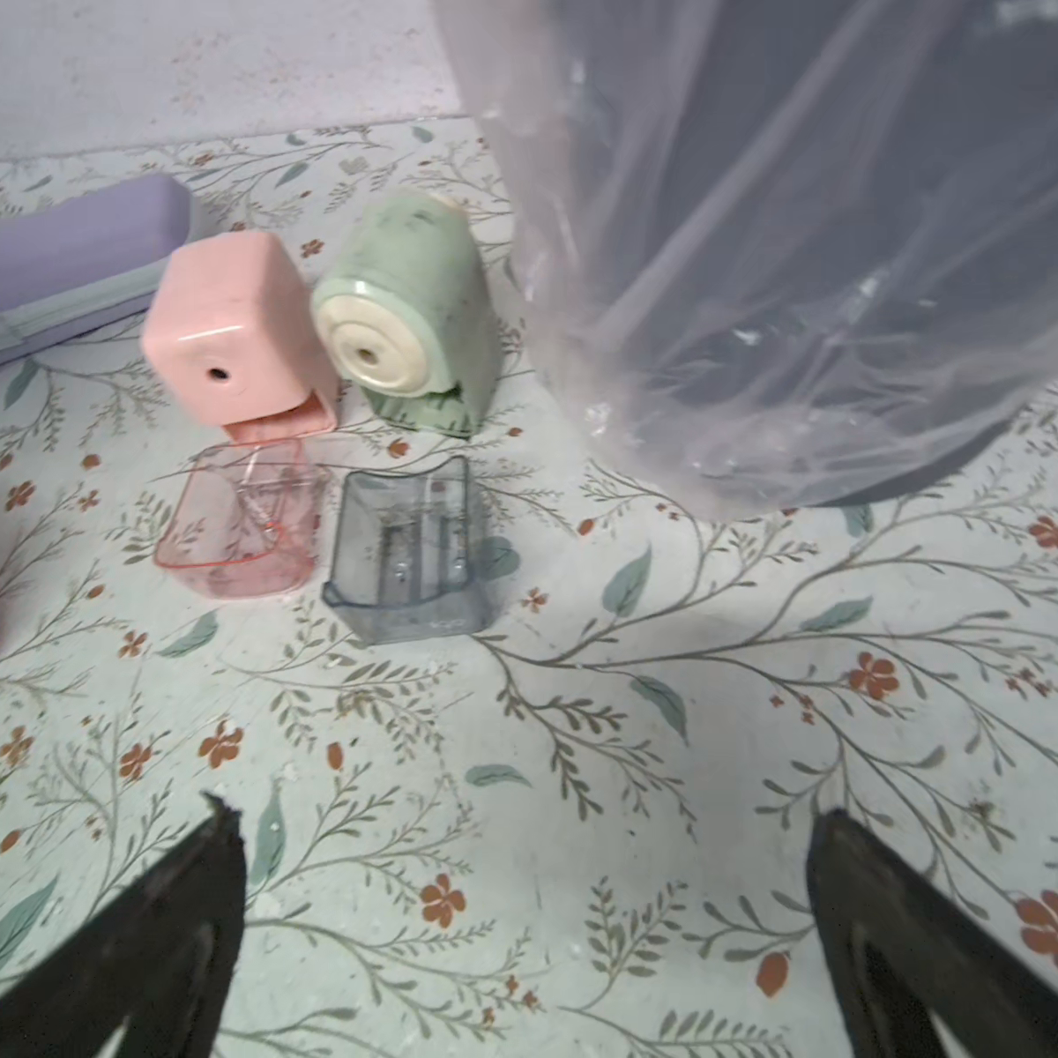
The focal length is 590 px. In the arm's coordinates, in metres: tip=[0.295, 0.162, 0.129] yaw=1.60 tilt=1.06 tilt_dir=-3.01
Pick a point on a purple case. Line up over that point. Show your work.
Purple case: pixel (30, 280)
Where the gripper would land: (597, 901)
Error right in the image ≈ -0.316 m
Error up in the image ≈ 0.292 m
Image right, in the arm's axes = (cos(yaw), sin(yaw)) = (cos(1.60), sin(1.60)) = (-0.029, 1.000)
Image up, in the arm's axes = (-sin(yaw), cos(yaw)) = (-1.000, -0.029)
Move = error right × image right + error up × image up = -0.316 × (-0.029, 1.000) + 0.292 × (-1.000, -0.029) = (-0.283, -0.324) m
Goal = tip + move = (0.295, 0.162) + (-0.283, -0.324) = (0.012, -0.162) m
Distance to move = √((-0.283)² + (-0.324)²) = 0.430 m
Lined up to begin with (within 0.02 m)? 0.430 ≥ 0.02, so no
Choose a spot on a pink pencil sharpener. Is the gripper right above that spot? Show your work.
Pink pencil sharpener: pixel (230, 343)
Where the gripper would land: (597, 901)
Error right in the image ≈ -0.134 m
Error up in the image ≈ 0.180 m
Image right, in the arm's axes = (cos(yaw), sin(yaw)) = (cos(1.60), sin(1.60)) = (-0.029, 1.000)
Image up, in the arm's axes = (-sin(yaw), cos(yaw)) = (-1.000, -0.029)
Move = error right × image right + error up × image up = -0.134 × (-0.029, 1.000) + 0.180 × (-1.000, -0.029) = (-0.176, -0.139) m
Goal = tip + move = (0.295, 0.162) + (-0.176, -0.139) = (0.119, 0.023) m
Distance to move = √((-0.176)² + (-0.139)²) = 0.224 m
Lined up (within 0.02 m)? 0.224 ≥ 0.02, so no
